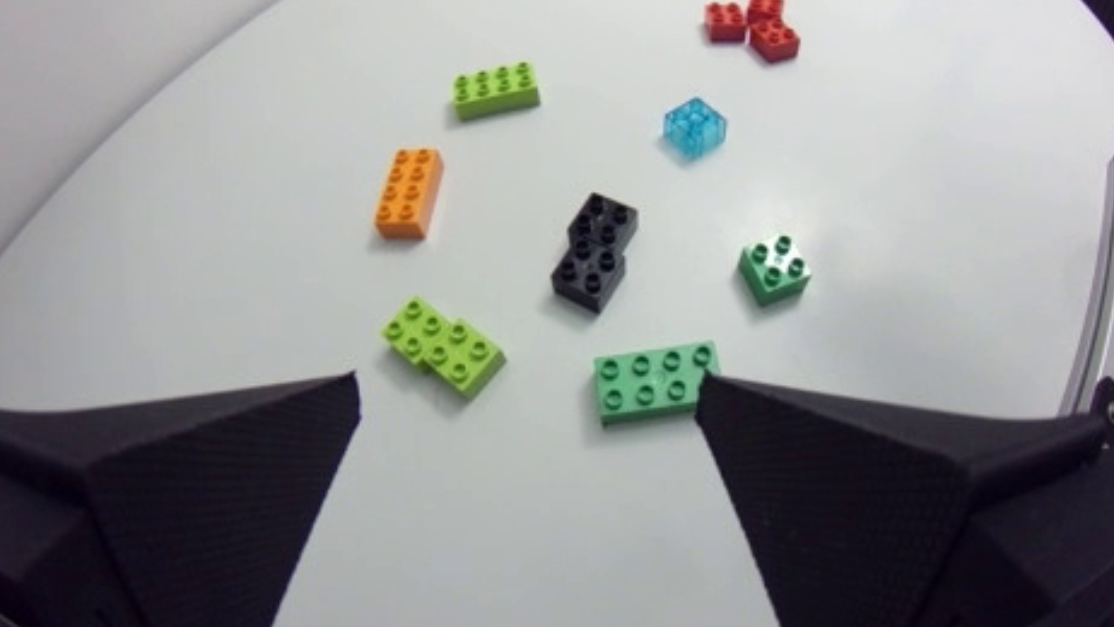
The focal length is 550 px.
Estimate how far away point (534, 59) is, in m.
0.441
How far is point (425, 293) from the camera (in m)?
0.336
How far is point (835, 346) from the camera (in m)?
0.270
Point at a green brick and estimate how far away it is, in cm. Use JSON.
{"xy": [652, 379], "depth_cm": 26.3}
